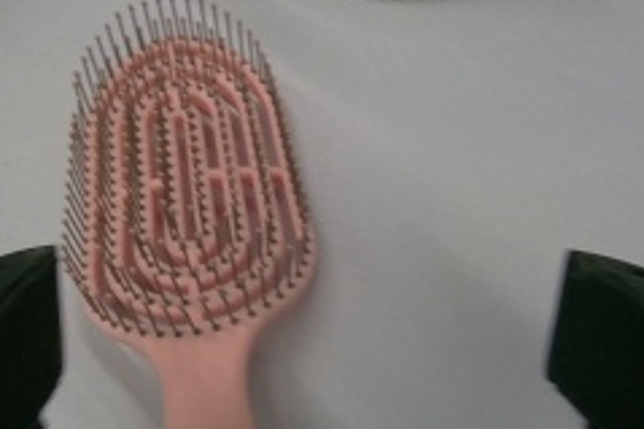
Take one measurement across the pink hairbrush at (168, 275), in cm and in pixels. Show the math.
Actual size ≈ 7.3 cm
Endpoints: (71, 275), (311, 275)
Size in pixels = 311 − 71 = 240 px
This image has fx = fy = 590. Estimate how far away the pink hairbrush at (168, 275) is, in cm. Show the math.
Distance from the camera = focal length × actual size / size in pixels = 590 × 7.3 / 240 = 17.9 cm
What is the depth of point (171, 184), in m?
0.183
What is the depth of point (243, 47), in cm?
23.4
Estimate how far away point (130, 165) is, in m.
0.191
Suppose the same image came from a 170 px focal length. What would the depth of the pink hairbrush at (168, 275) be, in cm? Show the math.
Distance from the camera = focal length × actual size / size in pixels = 170 × 7.3 / 240 = 5.2 cm
